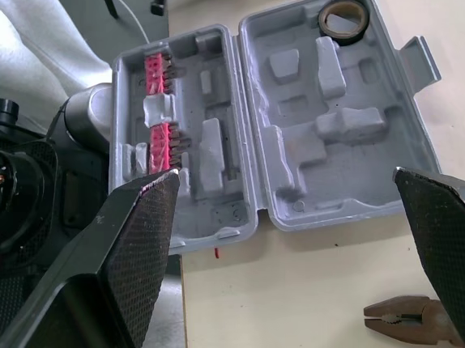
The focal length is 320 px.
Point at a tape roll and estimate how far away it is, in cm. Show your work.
Location: (350, 10)
Opposite edges: (320, 27), (368, 17)
Size in the image = √((368 - 320)² + (27 - 17)²) = 49 px
Real size ≈ 4.1 cm
Distance = focal length · real size / size in the image = 320 · 4.1 / 49 = 26.8 cm
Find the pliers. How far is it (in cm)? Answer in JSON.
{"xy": [409, 319], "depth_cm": 19.3}
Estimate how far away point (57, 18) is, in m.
0.641
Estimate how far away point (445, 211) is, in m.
0.075
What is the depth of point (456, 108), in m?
0.238
